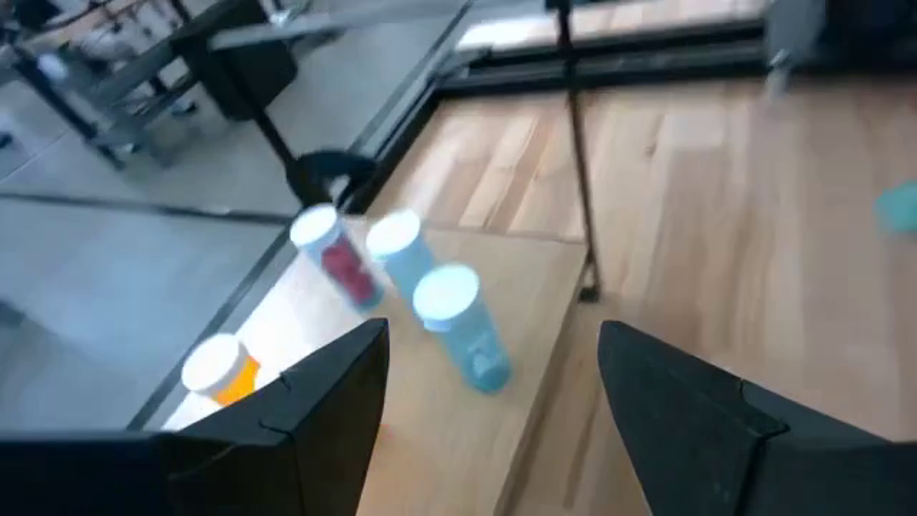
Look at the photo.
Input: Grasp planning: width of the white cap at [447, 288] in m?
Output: 0.027 m.
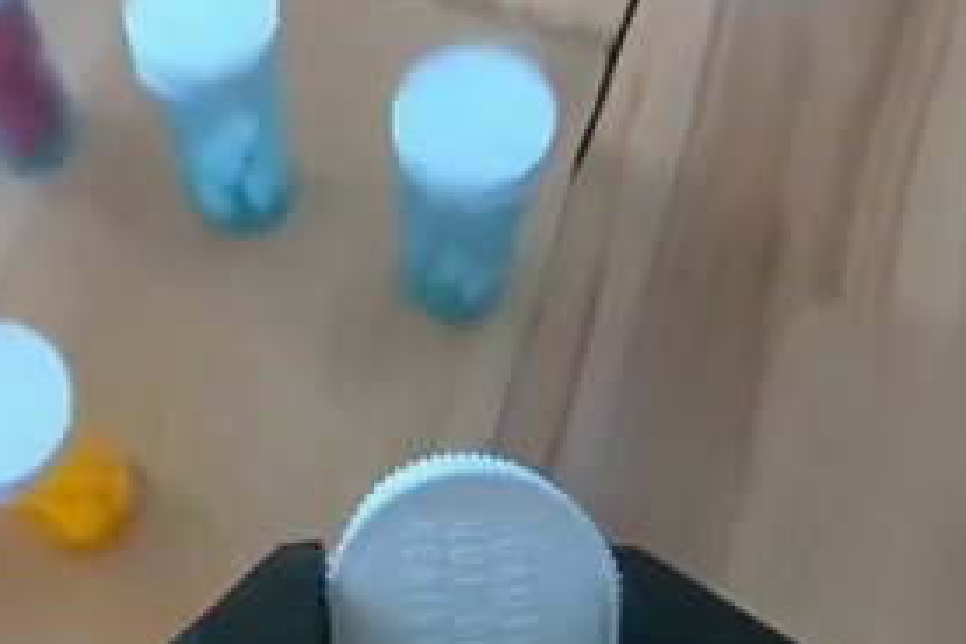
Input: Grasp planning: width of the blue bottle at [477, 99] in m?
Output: 0.022 m.
